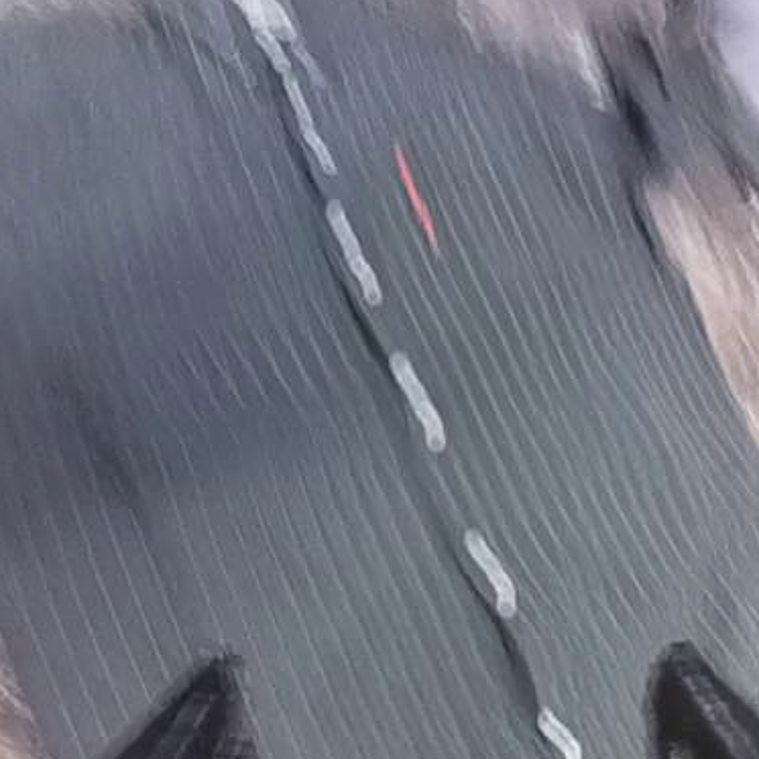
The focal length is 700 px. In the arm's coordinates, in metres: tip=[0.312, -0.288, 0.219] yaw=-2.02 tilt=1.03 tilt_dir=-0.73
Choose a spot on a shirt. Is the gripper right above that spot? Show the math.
Shirt: at (251, 436)
Going straight down, the gripper lands at: (247, 686)
Error right in the picture: about -0.007 m
Error up in the picture: about 0.106 m
Picture right, in the arm's axes = (cos(yaw), sin(yaw)) = (cos(-2.02), sin(-2.02)) = (-0.434, -0.901)
Picture up, in the arm's axes = (-sin(yaw), cos(yaw)) = (0.901, -0.434)
Move = error right * picture right + error up * picture up = -0.007 * (-0.434, -0.901) + 0.106 * (0.901, -0.434) = (0.099, -0.040) m
Goal = tip + move = (0.312, -0.288) + (0.099, -0.040) = (0.411, -0.328) m
Distance to move = sqrt(0.099^2 + (-0.040)^2) = 0.107 m
Lined up (within 0.02 m)? 0.107 >= 0.02, so no
